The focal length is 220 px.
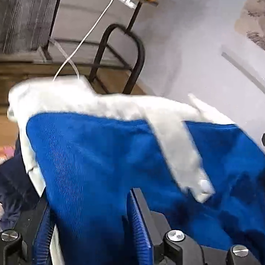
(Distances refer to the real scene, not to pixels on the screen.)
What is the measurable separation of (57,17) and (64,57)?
15.37 inches

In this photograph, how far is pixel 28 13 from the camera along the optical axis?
0.480 meters

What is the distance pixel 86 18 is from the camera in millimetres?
1103

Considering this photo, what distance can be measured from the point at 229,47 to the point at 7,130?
101.2cm

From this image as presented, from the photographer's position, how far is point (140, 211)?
0.097 meters

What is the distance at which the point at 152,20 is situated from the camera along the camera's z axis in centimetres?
133.8

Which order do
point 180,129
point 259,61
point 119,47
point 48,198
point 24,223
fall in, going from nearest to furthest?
point 24,223, point 48,198, point 180,129, point 259,61, point 119,47

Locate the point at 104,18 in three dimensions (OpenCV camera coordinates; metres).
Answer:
(-0.136, -0.644, 1.145)

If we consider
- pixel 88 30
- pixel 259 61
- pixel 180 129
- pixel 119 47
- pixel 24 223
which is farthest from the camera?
pixel 119 47

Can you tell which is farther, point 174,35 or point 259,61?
point 174,35

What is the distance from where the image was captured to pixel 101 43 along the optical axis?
42.41 inches

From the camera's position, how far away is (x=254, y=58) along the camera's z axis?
821mm

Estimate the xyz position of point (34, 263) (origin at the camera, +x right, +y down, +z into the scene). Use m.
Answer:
(-0.032, 0.046, 0.063)

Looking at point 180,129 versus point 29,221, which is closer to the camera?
point 29,221

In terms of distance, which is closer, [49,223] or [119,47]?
[49,223]

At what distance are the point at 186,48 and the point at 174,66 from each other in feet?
0.443

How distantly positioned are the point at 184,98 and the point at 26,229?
1.175 metres

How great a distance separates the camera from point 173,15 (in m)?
1.185

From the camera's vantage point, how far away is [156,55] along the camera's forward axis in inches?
52.78

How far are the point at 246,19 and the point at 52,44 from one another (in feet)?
2.806

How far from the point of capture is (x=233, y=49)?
2.956 ft

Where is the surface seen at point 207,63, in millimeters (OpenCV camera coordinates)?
(384, -338, 1038)
